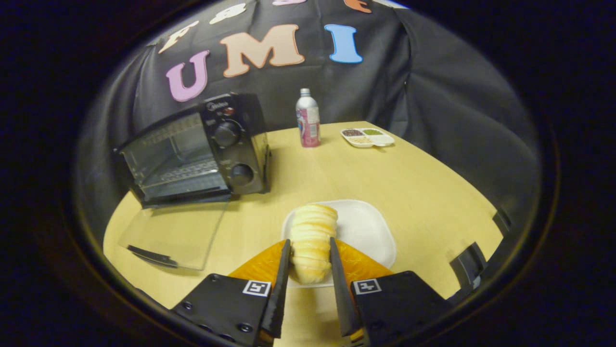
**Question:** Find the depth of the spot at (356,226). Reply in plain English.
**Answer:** 20.8 cm or so.

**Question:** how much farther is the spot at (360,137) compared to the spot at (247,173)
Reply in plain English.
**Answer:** Estimated 22.6 cm.

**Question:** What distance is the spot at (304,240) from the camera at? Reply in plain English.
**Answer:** I'd say 13.3 cm.

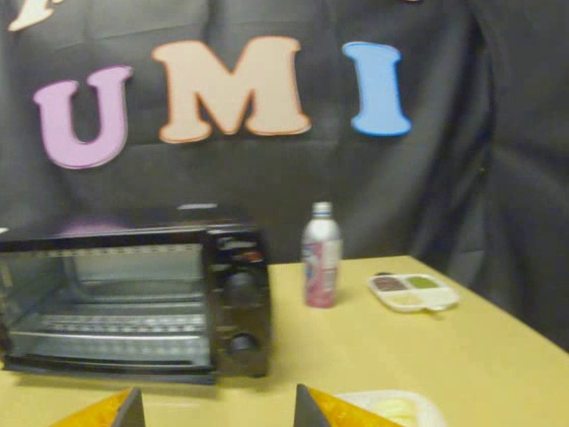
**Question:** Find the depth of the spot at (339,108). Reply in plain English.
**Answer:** 77.1 cm or so.

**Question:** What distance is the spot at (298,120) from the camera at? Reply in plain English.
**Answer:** I'd say 76.4 cm.

